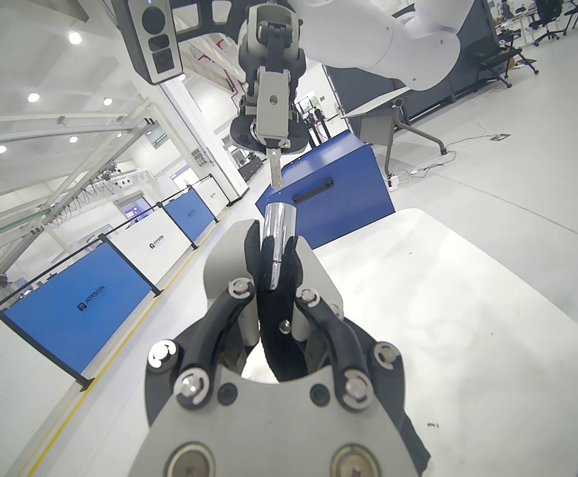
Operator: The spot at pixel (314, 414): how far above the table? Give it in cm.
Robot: Its height is 28.2cm.
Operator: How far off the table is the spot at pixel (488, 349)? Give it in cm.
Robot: Its height is 0.0cm.
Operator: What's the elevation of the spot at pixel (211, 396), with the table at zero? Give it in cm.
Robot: It's 29.7cm up.
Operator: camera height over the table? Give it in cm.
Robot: It's 34.1cm up.
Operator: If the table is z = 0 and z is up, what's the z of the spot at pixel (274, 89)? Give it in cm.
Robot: Its height is 37.3cm.
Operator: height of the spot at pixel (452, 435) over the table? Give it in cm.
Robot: It's 0.0cm up.
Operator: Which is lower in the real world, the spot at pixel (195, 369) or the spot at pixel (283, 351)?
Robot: It's the spot at pixel (283, 351).
